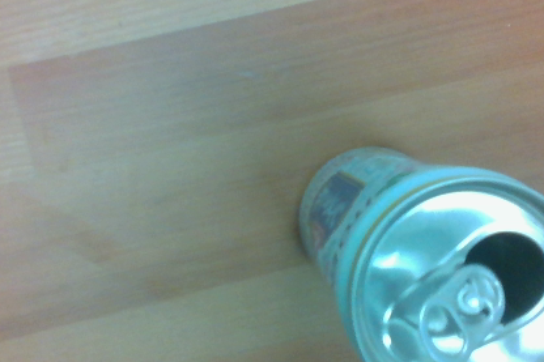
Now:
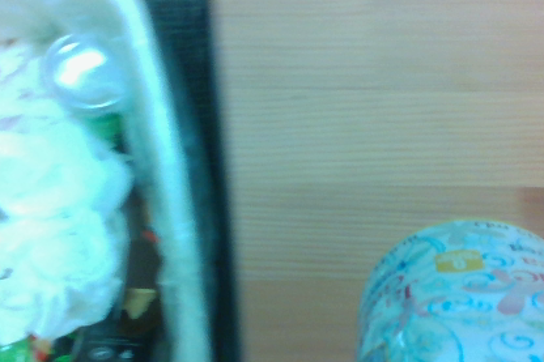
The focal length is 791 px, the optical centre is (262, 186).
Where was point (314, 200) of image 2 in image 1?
out of view
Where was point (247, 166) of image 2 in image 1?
out of view
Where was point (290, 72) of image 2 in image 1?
out of view
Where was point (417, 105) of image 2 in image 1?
out of view
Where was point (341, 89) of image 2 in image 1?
out of view
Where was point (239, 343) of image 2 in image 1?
out of view
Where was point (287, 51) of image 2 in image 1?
out of view
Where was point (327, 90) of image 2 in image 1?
out of view
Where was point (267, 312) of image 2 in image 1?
out of view
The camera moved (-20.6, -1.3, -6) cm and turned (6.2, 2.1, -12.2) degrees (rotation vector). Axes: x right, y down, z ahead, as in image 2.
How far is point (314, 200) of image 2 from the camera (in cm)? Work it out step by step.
Same point in image 1: out of view, so can't triangulate
Depth ≈ 35.7 cm
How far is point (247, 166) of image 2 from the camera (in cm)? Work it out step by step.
Same point in image 1: out of view, so can't triangulate
Depth ≈ 35.4 cm
